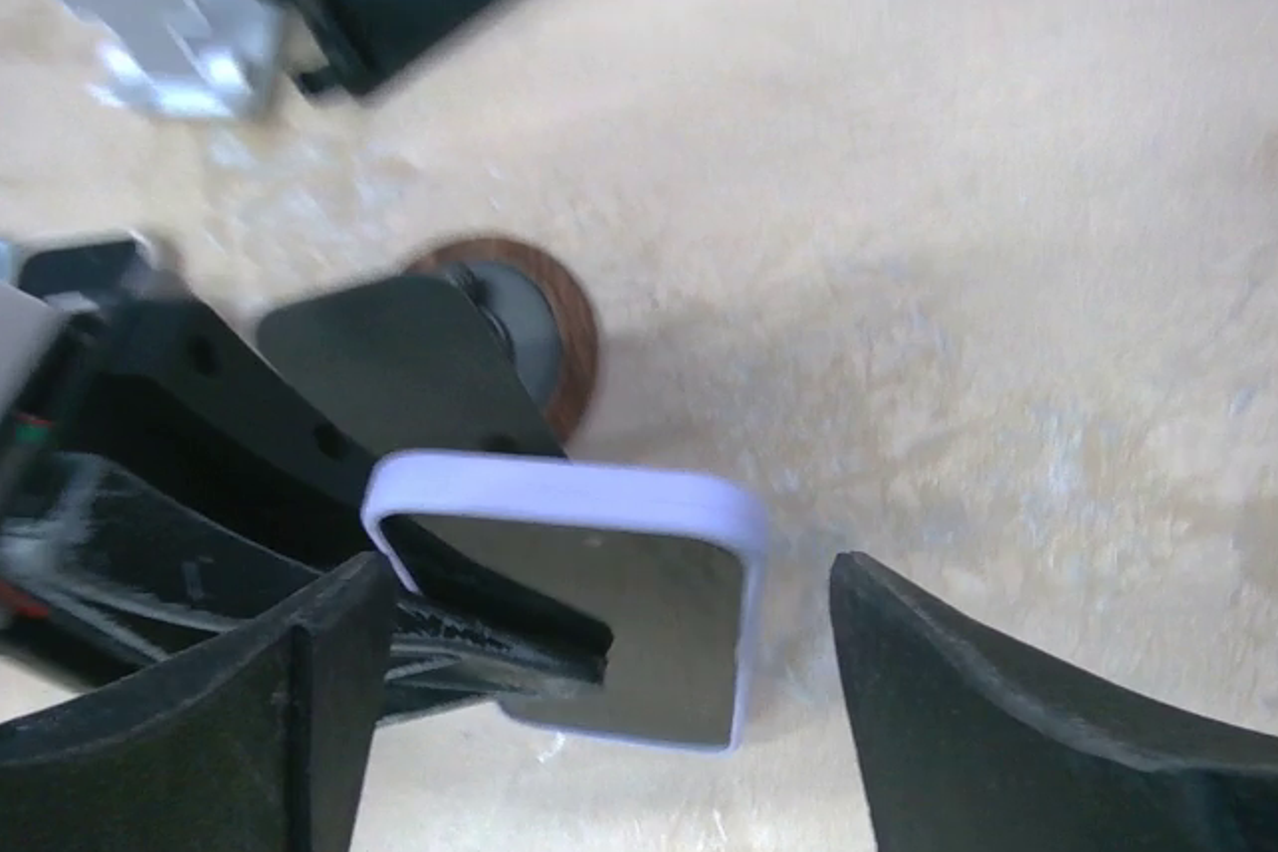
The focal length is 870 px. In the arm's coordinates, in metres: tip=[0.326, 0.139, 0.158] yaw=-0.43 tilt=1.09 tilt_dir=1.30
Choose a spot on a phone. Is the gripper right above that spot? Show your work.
Phone: pixel (626, 548)
Spot straight below the gripper: (638, 575)
Offset right in the image: about 0.000 m
Offset up in the image: about 0.004 m
Image right, in the arm's axes = (cos(yaw), sin(yaw)) = (cos(-0.43), sin(-0.43)) = (0.909, -0.417)
Image up, in the arm's axes = (-sin(yaw), cos(yaw)) = (0.417, 0.909)
Move = offset right * image right + offset up * image up = 0.000 * (0.909, -0.417) + 0.004 * (0.417, 0.909) = (0.002, 0.004) m
Goal = tip + move = (0.326, 0.139) + (0.002, 0.004) = (0.328, 0.143) m
Distance to move = sqrt(0.002^2 + 0.004^2) = 0.004 m
Lined up (within 0.02 m)? 0.004 < 0.02, so yes
